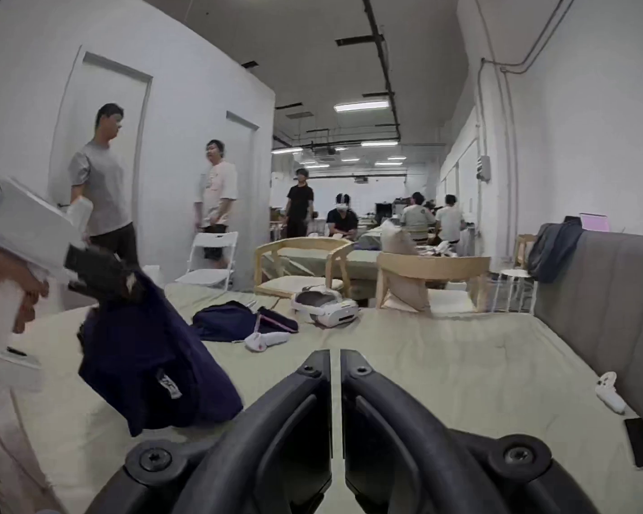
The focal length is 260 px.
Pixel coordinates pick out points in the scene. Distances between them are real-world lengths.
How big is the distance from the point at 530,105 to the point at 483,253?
2.511m

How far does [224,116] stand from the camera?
2.844m

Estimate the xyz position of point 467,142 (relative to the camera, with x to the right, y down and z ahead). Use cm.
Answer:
(306.5, -239.1, 445.3)

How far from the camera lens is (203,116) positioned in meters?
2.516

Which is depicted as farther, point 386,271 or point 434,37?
point 434,37

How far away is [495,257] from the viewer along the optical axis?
3168 millimetres

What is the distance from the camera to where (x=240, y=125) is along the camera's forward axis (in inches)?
128.78

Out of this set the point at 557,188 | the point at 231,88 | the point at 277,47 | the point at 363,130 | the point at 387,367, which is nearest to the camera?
the point at 387,367

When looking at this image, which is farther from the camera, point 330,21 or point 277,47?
point 277,47

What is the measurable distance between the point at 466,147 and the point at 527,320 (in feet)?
16.693

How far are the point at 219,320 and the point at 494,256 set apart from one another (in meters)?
3.760

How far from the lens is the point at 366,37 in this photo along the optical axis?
431.9cm

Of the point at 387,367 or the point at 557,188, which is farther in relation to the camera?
the point at 557,188

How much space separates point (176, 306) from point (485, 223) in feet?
14.075

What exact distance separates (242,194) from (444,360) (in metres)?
3.442

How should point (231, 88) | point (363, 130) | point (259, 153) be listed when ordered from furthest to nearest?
1. point (363, 130)
2. point (259, 153)
3. point (231, 88)

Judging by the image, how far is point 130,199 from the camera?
187.3cm

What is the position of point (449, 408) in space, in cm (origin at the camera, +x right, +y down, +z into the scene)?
(26.1, 32.6, 43.7)

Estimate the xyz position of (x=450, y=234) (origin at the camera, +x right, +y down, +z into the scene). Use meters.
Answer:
(2.226, -0.362, 4.037)

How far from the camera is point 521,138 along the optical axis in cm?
262.4

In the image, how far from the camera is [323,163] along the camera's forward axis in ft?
25.392

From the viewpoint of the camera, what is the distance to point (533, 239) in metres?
2.389

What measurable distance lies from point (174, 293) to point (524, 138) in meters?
4.324
